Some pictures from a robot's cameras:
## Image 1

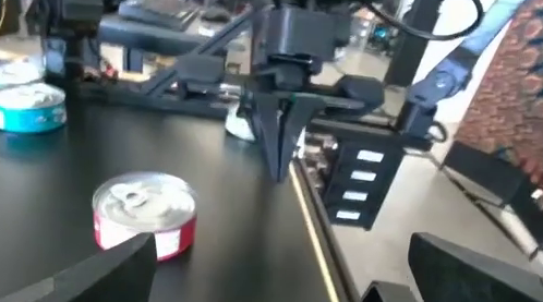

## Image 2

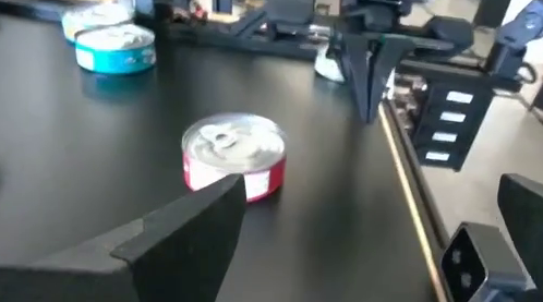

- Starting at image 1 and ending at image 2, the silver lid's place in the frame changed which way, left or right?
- right
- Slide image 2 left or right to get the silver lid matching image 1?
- left
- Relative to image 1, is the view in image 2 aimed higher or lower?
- lower
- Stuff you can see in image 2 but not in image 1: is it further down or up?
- down
